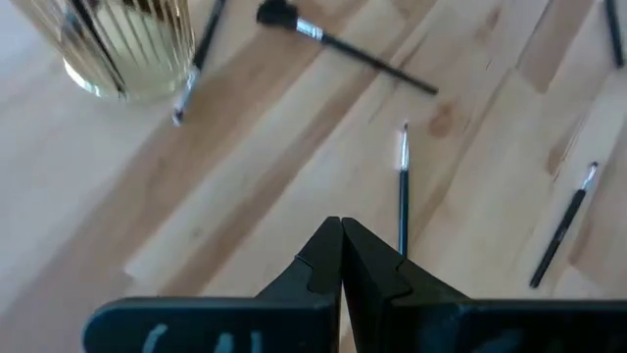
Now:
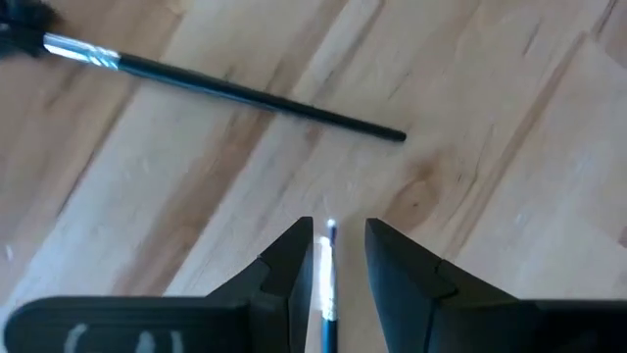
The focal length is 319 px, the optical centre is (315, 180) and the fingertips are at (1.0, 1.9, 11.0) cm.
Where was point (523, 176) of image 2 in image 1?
[492, 124]
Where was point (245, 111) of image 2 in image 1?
[367, 68]
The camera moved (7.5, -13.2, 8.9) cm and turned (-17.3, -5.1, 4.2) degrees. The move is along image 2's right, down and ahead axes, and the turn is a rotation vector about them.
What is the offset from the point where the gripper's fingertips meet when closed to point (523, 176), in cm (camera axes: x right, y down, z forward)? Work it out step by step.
Match in image 1: (492, 124)
Lens distortion: small
Without the rotation = (492, 124) rotated by (17.3, 5.1, -4.2) degrees = (546, -9)
Shift in y = -9 - 176 = -185 px
Pixels from centre = -9 - 180 = -189 px
Depth = (focal length * move down - pixels from centre * move ahead) / shift = (319 * (-13.2) - (-189) * 8.9) / (-185) = (-4210.8 - (-1682.1)) / (-185) = -2528.7 / (-185) = 13.7 cm
Right of the camera = (x - centre x) * depth / focal length = (523 - 315) * 13.7 / 319 = 8.9 cm
Down from the camera = (y - centre y) * depth / focal length = (176 - 180) * 13.7 / 319 = -0.2 cm
From the fingertips = (right, down, depth) - fingertips = (8.9, -0.2, 13.7) - (1.0, 1.9, 11.0) = (7.9, -2.1, 2.7) cm
Between the fingers? no
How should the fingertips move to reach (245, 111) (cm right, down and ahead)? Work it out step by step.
Match in image 1: (367, 68)
Lens distortion: small
Without the rotation = (367, 68) rotated by (17.3, 5.1, -4.2) degrees = (395, -67)
Shift in y = -67 - 111 = -178 px
Pixels from centre = -67 - 180 = -247 px
Depth = (focal length * move down - pixels from centre * move ahead) / shift = (319 * (-13.2) - (-247) * 8.9) / (-178) = (-4210.8 - (-2198.3)) / (-178) = -2012.5 / (-178) = 11.3 cm
Right of the camera = (x - centre x) * depth / focal length = (245 - 315) * 11.3 / 319 = -2.5 cm
Down from the camera = (y - centre y) * depth / focal length = (111 - 180) * 11.3 / 319 = -2.4 cm
From the fingertips = (right, down, depth) - fingertips = (-2.5, -2.4, 11.3) - (1.0, 1.9, 11.0) = (-3.5, -4.3, 0.3) cm
Between the fingers? no
